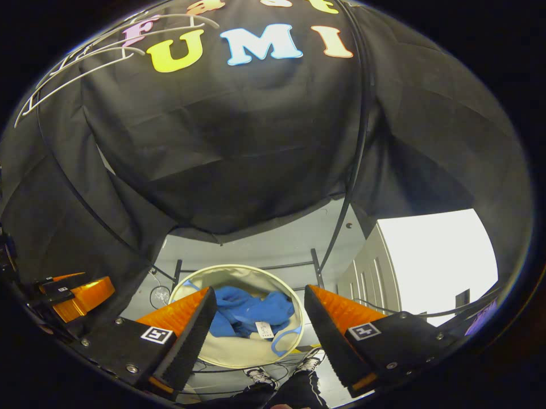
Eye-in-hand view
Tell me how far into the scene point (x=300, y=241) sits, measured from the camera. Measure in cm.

About 114.6 cm.

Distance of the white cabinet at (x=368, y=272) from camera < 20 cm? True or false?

False.

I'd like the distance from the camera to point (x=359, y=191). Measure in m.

About 1.159 m.

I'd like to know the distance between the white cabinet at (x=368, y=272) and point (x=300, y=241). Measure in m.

About 0.704 m.

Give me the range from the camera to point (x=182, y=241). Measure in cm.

About 119.2 cm.

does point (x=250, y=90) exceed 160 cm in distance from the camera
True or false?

False.

